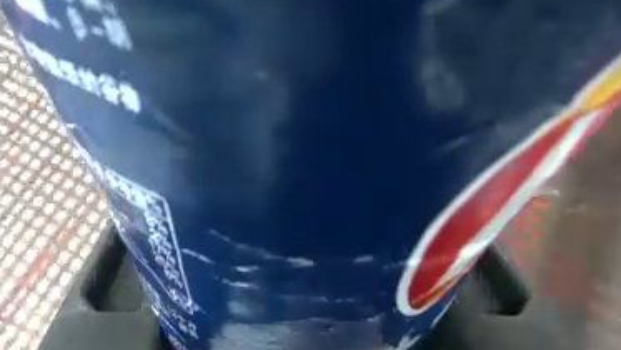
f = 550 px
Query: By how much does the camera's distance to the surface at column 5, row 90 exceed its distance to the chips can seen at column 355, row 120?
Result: 35.3 centimetres
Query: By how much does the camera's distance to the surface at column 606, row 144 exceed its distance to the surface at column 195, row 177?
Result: 28.4 centimetres
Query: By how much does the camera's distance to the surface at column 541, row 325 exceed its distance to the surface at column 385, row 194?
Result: 3.9 centimetres
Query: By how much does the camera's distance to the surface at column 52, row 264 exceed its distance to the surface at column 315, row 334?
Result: 27.8 centimetres
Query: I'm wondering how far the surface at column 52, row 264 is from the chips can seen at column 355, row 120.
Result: 35.7 centimetres
